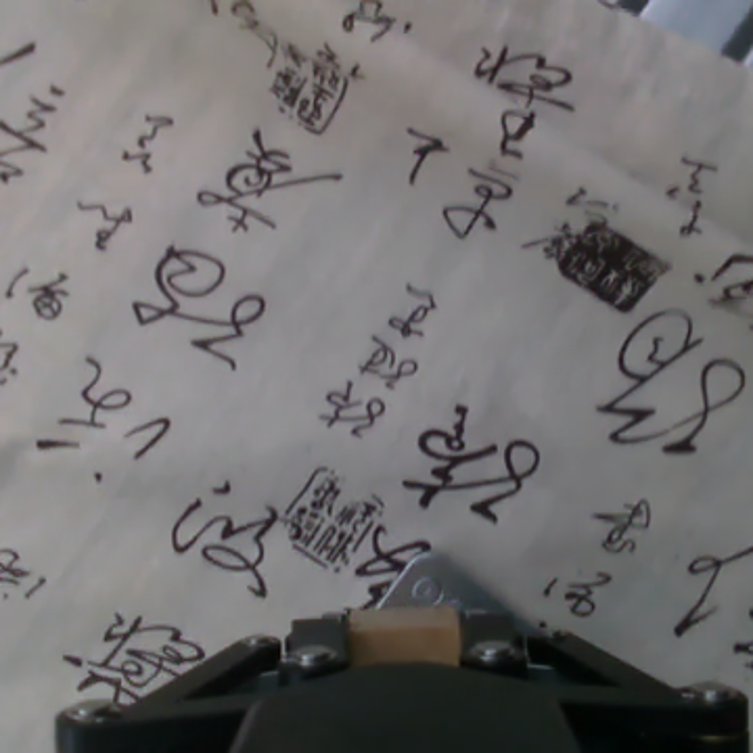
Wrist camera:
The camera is 325 mm above the work surface.
